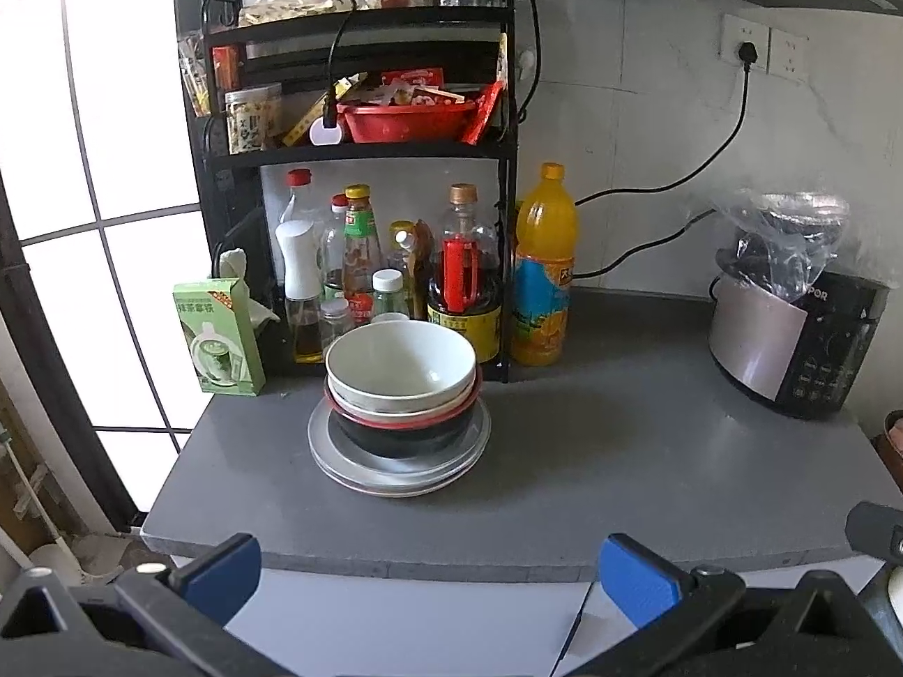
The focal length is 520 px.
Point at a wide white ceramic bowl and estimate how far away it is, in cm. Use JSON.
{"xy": [393, 366], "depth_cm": 59.4}
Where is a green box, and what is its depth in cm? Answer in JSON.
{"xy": [215, 318], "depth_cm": 61.7}
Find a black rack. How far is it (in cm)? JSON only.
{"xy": [459, 38], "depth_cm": 57.9}
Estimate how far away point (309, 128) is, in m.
0.606
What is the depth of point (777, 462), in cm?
58.0
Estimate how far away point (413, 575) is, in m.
0.504
